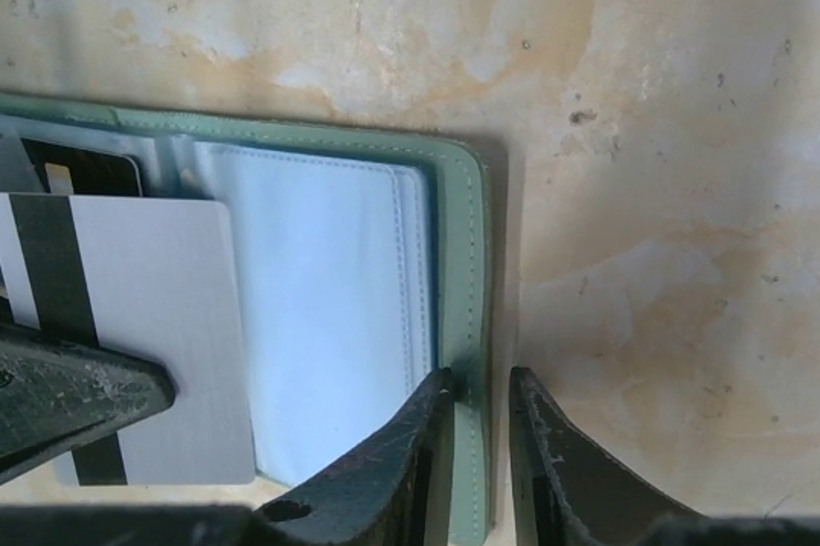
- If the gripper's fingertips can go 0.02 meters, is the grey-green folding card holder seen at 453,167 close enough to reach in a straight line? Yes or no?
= No.
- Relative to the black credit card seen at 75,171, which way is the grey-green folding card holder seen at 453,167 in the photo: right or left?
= right
